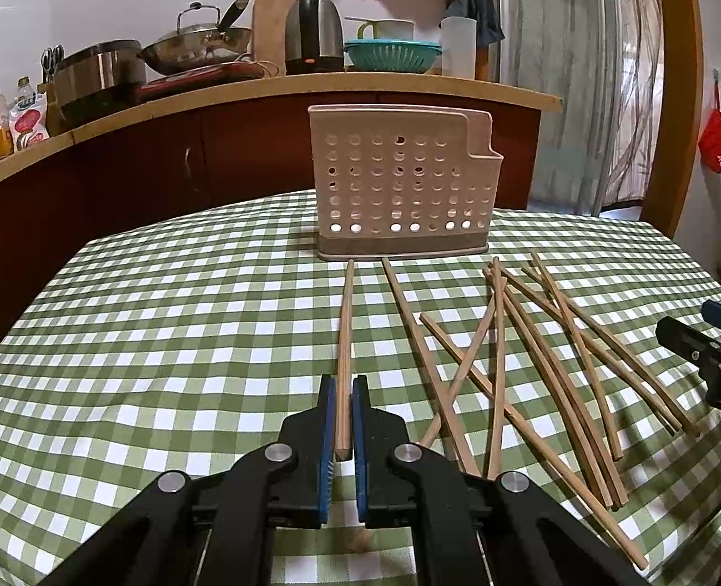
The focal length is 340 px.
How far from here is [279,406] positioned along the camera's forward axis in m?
0.194

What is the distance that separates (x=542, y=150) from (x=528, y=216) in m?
1.344

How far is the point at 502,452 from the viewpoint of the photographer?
0.166 metres

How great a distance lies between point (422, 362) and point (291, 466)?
0.537ft

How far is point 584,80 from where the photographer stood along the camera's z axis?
119.6cm

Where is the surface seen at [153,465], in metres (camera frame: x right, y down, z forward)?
(-0.118, 0.099, 0.151)

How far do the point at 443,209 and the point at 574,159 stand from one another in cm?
166.1

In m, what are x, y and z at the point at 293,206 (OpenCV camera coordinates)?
(-0.098, -0.129, 0.494)

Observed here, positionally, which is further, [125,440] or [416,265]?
[416,265]

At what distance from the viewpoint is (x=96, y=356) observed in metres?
0.219

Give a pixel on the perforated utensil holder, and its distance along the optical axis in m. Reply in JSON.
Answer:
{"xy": [403, 188], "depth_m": 0.298}

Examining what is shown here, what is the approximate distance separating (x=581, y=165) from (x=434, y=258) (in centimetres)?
169.3

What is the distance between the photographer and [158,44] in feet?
1.899

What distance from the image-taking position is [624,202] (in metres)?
1.662

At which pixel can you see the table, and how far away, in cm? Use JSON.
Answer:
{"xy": [151, 332], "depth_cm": 24.6}

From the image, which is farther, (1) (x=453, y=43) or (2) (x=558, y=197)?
(2) (x=558, y=197)

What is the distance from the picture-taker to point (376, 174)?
289mm

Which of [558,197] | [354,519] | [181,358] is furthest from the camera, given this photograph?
[558,197]

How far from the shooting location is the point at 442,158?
0.286m
